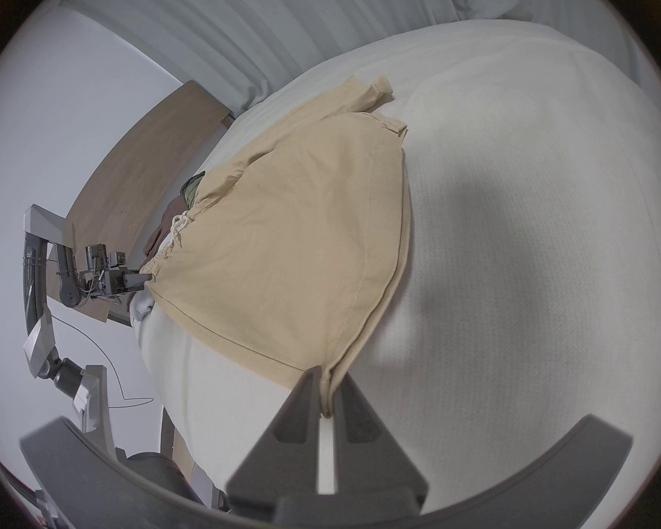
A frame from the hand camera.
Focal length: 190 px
* **measured depth of the spot at pixel (369, 140) (mm):** 133
* **the spot at pixel (397, 432) to the spot at pixel (159, 330) straight line (mm):** 436
* **farther of the spot at pixel (356, 154) and the spot at pixel (372, 239):** spot at pixel (356, 154)
* **camera range to the spot at pixel (397, 432) (mm):** 74
* **the spot at pixel (391, 292) z-depth (mm):** 100
